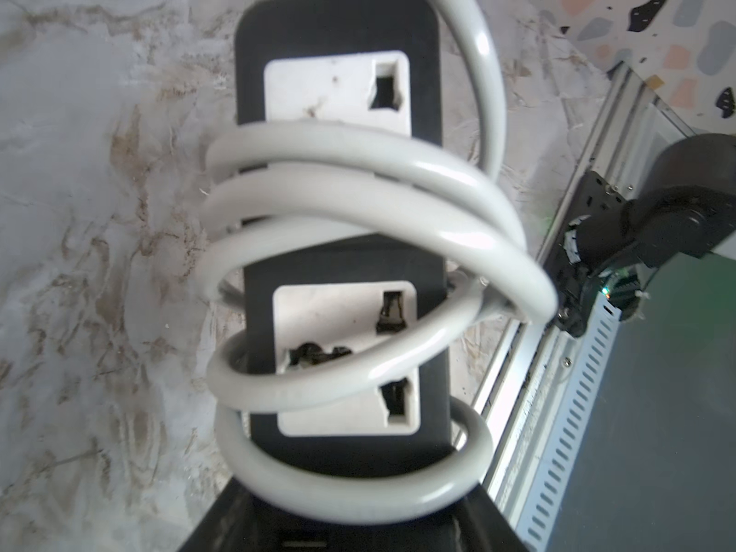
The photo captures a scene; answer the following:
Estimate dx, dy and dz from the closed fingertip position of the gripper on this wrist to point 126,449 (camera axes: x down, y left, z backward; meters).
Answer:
(0.064, 0.172, -0.120)

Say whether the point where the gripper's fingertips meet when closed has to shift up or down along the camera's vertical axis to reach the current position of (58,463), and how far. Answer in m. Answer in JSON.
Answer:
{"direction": "down", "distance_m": 0.067}

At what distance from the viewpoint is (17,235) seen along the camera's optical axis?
0.720ft

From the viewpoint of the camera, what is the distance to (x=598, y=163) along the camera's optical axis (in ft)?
1.453

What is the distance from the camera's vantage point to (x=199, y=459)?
22.6 centimetres

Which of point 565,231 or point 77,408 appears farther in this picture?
point 565,231

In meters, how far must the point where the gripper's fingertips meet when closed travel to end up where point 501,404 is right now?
0.269

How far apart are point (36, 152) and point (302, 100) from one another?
0.987ft

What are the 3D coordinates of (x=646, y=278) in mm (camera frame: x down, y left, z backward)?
(4, -364, -421)

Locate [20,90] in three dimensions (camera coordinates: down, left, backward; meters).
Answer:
(-0.139, 0.278, -0.241)

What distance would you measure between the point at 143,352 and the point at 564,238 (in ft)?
1.445

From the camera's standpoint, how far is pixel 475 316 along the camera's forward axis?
0.074m

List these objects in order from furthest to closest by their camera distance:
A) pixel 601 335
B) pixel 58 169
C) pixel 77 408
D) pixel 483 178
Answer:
pixel 601 335, pixel 58 169, pixel 77 408, pixel 483 178

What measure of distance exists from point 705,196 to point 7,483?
54.0 cm

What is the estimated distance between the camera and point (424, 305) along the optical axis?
0.236ft

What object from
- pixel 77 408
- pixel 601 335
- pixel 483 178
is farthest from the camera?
pixel 601 335

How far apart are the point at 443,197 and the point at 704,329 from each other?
0.581 m

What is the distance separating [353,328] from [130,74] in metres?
0.338

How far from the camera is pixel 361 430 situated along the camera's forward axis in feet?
0.231

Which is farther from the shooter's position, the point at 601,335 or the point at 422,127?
the point at 601,335

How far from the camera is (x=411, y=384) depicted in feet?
0.234

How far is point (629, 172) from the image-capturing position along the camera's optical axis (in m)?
0.456

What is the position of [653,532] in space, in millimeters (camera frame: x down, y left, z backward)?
(259, -307, -336)

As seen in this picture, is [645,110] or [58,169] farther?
[645,110]

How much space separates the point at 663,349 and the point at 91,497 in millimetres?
600

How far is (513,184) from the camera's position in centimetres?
39.1

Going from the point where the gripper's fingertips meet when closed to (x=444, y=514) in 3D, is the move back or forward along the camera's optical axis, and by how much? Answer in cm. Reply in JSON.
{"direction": "back", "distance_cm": 2.4}
